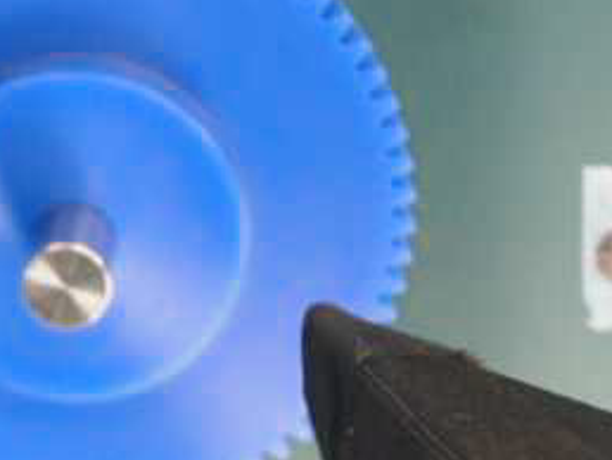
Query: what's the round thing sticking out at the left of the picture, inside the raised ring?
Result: the end of a metal shaft
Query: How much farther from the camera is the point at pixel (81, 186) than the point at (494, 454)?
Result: The point at pixel (81, 186) is 4.2 inches farther back.
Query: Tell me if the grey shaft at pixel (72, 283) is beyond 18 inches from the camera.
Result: No.
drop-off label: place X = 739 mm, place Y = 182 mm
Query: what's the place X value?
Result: 739 mm
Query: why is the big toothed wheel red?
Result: It isn't red, the toothed wheel is blue.
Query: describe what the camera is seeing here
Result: A large blue gear on a metal shaft against a grey-green background, with a dark pointed finger in front at the bottom and part of a white piece at the right edge.
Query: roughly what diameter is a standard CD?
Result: about 120 mm
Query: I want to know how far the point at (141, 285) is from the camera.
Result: 8.9 inches.
